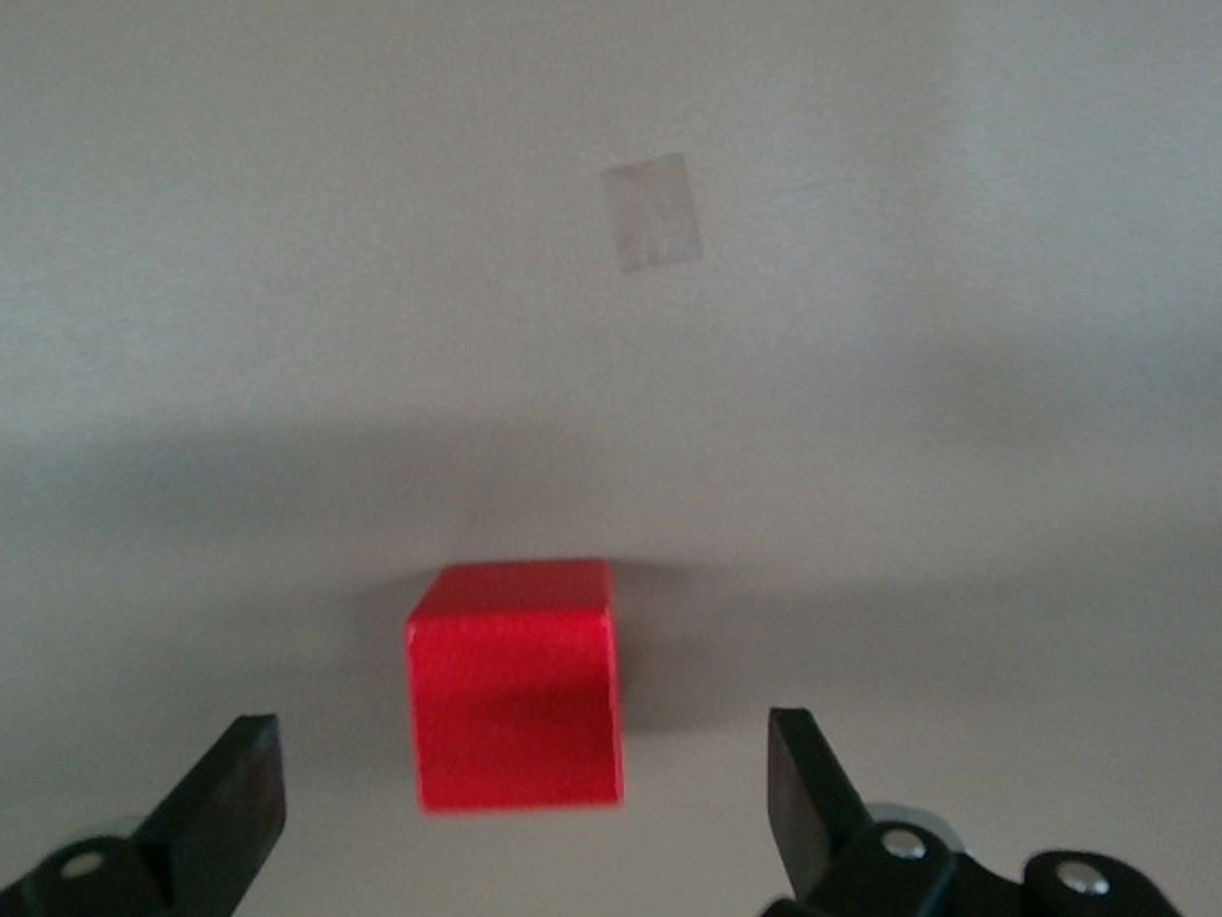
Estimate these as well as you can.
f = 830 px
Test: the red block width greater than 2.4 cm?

Yes.

